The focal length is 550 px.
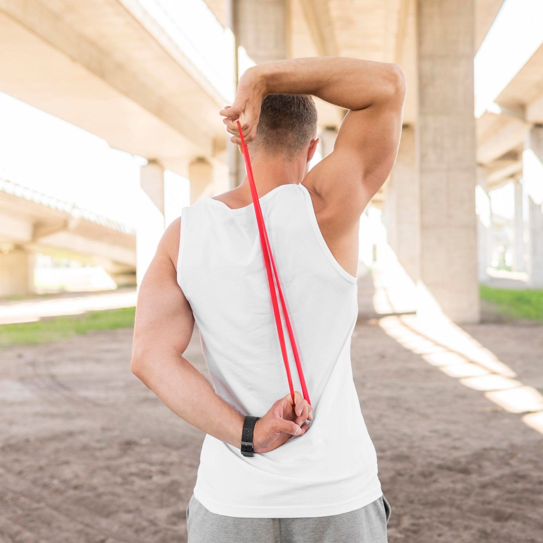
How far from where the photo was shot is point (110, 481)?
492cm

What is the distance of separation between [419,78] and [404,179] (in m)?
17.8

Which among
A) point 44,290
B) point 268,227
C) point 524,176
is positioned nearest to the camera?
point 268,227

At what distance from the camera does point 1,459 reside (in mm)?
5562

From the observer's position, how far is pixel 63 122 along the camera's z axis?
1014 inches

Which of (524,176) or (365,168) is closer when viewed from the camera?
(365,168)

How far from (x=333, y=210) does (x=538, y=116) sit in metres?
30.2

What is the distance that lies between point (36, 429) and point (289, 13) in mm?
12945

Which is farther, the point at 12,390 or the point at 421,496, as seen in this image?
the point at 12,390

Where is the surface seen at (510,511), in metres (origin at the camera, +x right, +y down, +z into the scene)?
(1.78, 1.79, 4.11)

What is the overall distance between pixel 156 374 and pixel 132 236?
38.2 m

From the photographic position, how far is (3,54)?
53.3 feet

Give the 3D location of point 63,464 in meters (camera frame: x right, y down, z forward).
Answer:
(-2.03, 1.88, 5.38)

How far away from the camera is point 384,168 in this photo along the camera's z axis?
152 cm

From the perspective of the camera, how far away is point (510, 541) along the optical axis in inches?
146

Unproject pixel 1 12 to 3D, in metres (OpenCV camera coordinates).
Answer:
(-6.45, -6.19, 13.17)

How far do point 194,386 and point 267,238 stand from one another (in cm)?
44

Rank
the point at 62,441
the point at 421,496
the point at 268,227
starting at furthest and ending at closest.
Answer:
the point at 62,441 → the point at 421,496 → the point at 268,227

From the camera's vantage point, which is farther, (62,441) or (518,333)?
(518,333)

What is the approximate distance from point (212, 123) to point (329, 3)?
38.5 ft

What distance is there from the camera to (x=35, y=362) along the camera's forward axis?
1125 cm

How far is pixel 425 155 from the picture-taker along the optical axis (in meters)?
14.5

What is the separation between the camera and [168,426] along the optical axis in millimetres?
6648
